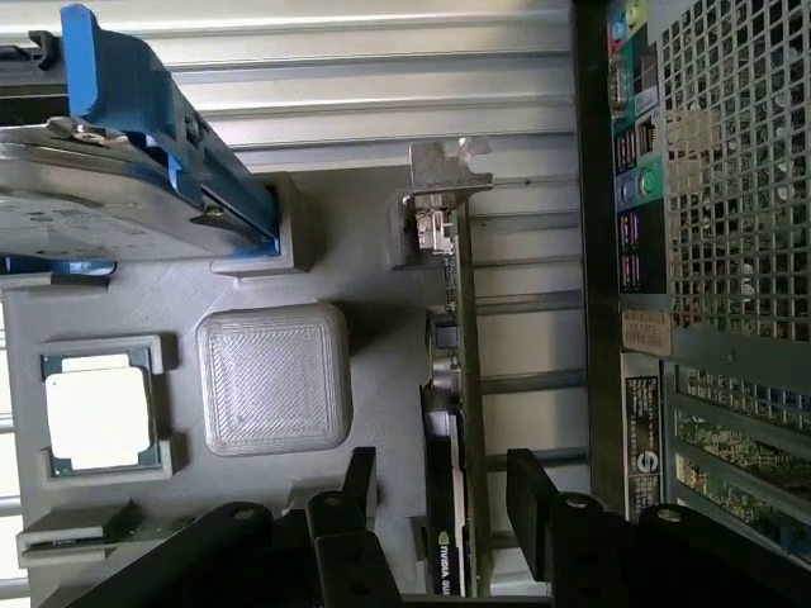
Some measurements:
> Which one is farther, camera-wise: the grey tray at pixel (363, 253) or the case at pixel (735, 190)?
Looks like the grey tray.
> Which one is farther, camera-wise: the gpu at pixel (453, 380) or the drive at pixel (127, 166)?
Looks like the gpu.
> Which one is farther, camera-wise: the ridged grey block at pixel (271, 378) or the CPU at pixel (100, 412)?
Looks like the CPU.
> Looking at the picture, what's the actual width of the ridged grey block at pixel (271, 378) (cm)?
2.8cm
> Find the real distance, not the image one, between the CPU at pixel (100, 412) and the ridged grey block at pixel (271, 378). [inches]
Roughly 6.4in in a straight line.
